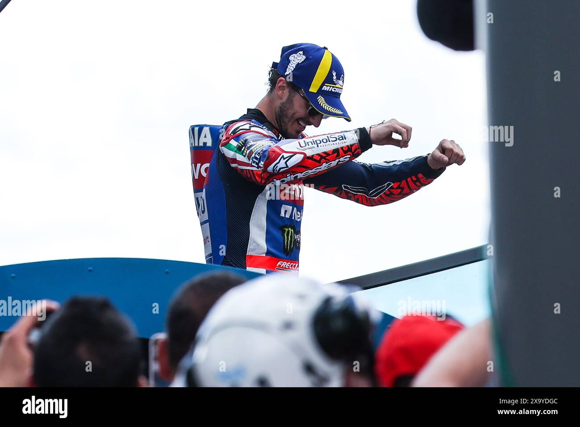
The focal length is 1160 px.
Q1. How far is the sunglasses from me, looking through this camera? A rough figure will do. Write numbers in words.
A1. ten feet

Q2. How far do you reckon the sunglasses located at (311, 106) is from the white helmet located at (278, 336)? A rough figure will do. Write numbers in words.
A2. four feet

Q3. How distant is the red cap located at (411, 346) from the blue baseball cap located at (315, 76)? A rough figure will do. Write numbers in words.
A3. four feet

